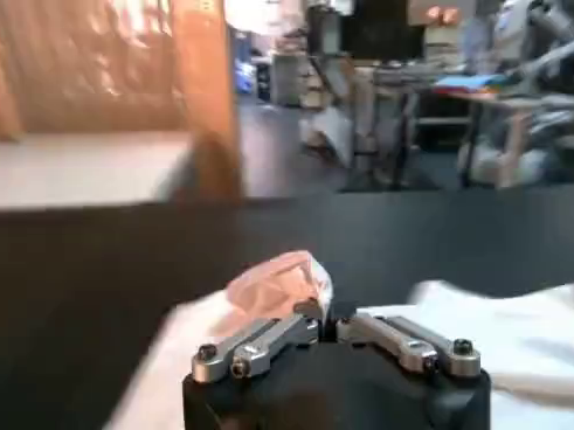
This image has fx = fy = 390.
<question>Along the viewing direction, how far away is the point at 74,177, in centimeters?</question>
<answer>81.1 cm.</answer>
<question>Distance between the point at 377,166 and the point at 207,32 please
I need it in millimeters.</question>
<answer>2149 mm.</answer>
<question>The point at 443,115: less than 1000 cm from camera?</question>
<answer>Yes.</answer>
